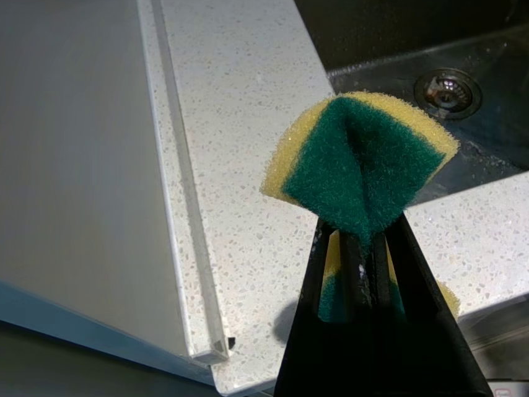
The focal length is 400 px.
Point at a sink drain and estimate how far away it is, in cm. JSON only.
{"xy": [448, 94], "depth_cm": 70.9}
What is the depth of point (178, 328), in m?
0.25
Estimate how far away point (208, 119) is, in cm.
40.2
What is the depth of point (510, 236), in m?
0.34
